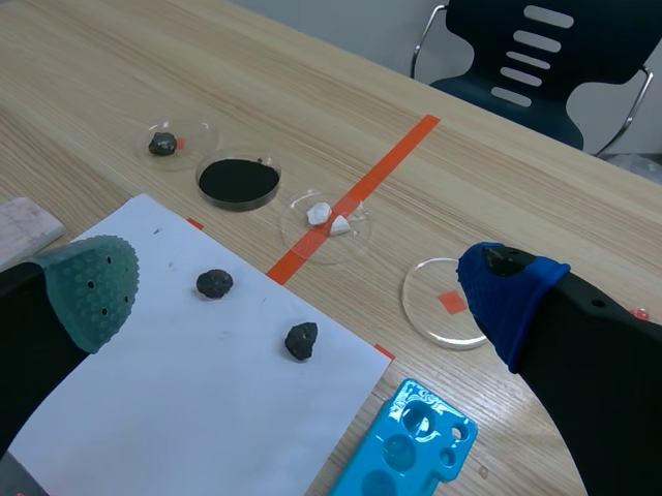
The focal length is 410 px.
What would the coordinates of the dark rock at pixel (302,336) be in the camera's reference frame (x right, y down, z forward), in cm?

(-2.7, 7.0, 31.4)

